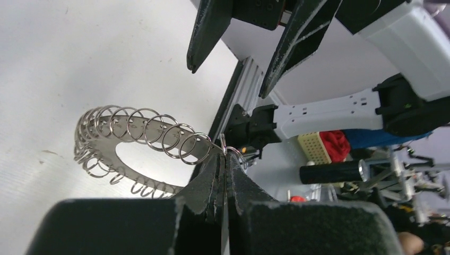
**Question:** For a narrow frame that holds only half the photo, right or left, which half should go in so the black cylinder at (351,171) is excluded?
A. right
B. left
**Answer:** B

**Question:** If someone looks at this photo as it is, which side, right or left, should they search for the yellow basket at (310,141)?
A. right
B. left
**Answer:** A

